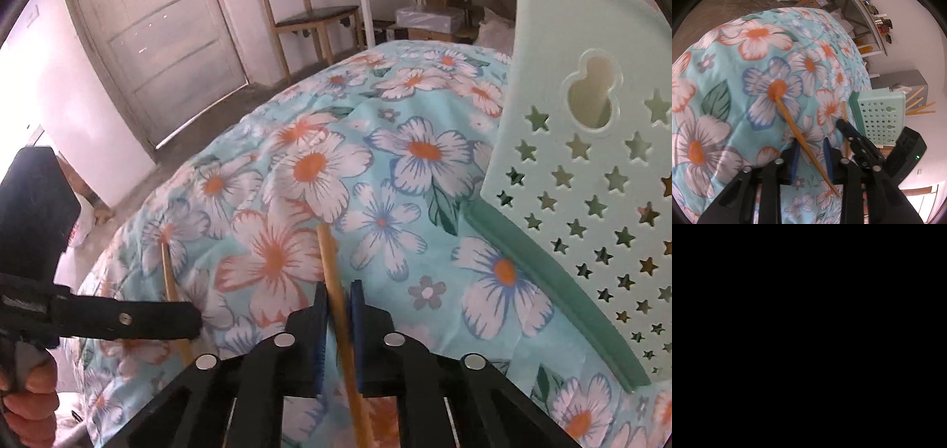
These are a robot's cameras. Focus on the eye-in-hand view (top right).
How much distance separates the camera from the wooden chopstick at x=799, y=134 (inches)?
That's 4.1 inches.

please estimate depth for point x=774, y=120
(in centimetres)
I'd estimate 8.8 centimetres.

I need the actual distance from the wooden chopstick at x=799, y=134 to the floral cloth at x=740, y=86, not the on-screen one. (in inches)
Somewhere around 2.8 inches.

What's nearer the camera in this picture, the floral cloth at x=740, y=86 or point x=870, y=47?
Should be the floral cloth at x=740, y=86.

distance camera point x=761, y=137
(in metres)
The camera is 0.079 metres from point x=761, y=137.

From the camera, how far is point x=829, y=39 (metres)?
Roughly 0.178 metres from the viewpoint.

